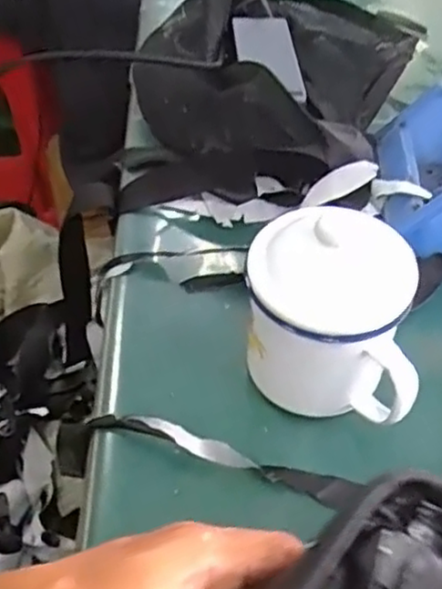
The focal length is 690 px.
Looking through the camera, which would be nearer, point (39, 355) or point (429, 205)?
point (429, 205)

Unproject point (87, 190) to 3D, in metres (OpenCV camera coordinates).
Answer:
(-0.094, -0.075, 0.506)

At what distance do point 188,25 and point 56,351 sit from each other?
396 millimetres

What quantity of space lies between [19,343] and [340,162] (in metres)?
0.494

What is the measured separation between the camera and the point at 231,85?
0.502 meters

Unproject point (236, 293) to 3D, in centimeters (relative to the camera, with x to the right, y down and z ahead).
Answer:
(1.1, -0.1, 44.5)

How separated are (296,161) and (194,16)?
0.705 feet

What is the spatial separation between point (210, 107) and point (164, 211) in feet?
0.275

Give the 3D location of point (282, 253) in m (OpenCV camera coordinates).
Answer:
(0.030, -0.020, 0.336)

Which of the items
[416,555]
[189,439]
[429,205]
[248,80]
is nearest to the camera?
[416,555]

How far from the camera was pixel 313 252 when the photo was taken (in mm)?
326

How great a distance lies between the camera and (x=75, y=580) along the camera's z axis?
0.705 ft

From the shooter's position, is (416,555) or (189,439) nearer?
(416,555)

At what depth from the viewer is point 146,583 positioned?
21.3 centimetres

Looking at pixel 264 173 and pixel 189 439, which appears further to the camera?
pixel 264 173

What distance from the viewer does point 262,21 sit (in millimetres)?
584

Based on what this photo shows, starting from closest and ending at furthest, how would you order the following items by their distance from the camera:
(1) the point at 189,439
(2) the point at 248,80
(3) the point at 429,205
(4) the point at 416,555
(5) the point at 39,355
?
(4) the point at 416,555, (1) the point at 189,439, (3) the point at 429,205, (2) the point at 248,80, (5) the point at 39,355

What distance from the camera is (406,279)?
1.077ft

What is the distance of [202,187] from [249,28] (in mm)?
174

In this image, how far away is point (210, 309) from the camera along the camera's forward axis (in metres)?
0.444

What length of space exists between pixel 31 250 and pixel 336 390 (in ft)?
1.878

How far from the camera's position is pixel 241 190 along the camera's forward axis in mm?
499

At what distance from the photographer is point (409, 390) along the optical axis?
339 millimetres
